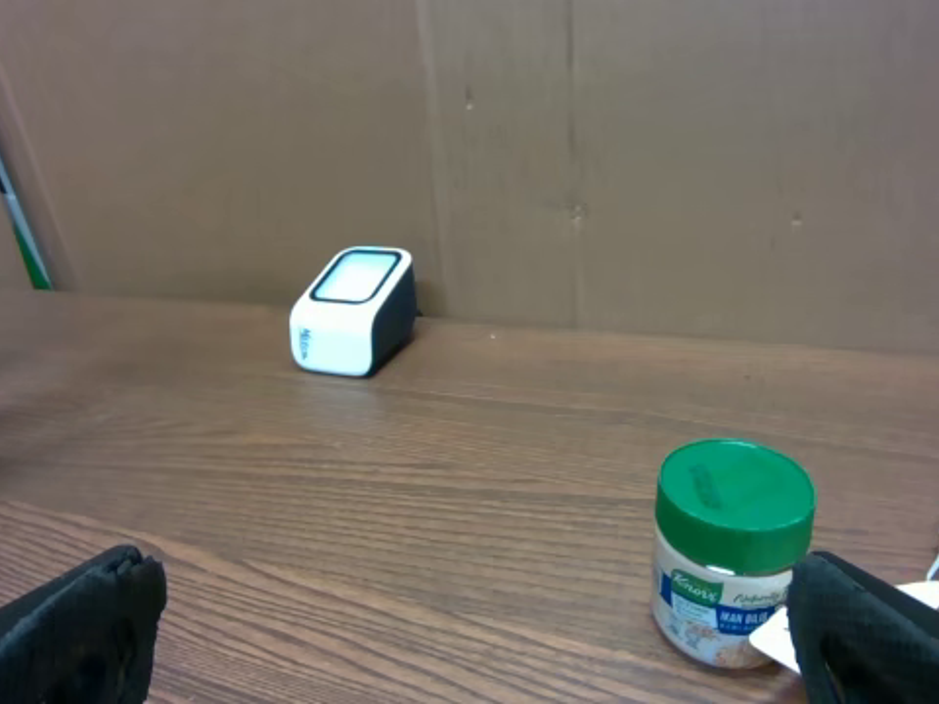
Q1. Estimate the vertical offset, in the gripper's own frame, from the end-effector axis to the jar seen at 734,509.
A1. 9.8 centimetres down

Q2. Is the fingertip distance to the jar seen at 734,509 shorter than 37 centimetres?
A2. yes

